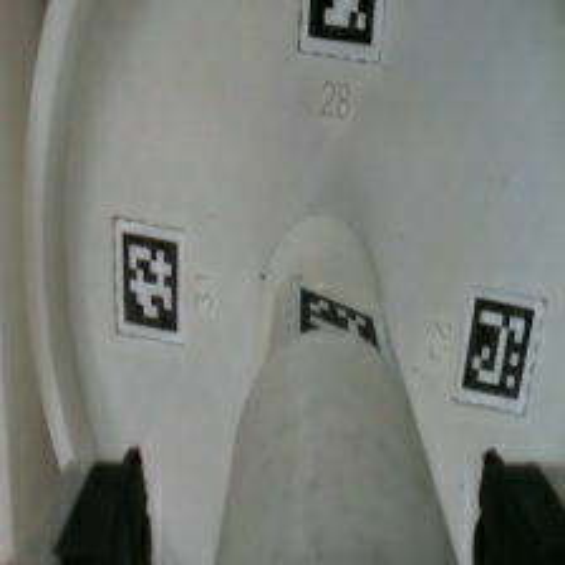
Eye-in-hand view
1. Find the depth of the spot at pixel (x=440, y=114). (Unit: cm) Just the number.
12.4
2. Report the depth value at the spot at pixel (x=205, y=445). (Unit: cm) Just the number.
15.3
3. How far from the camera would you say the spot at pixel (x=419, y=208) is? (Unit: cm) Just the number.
13.0
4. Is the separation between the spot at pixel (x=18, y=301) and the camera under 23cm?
Yes.
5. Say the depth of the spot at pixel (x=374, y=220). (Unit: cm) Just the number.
13.2
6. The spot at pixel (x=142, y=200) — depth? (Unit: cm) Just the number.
13.7
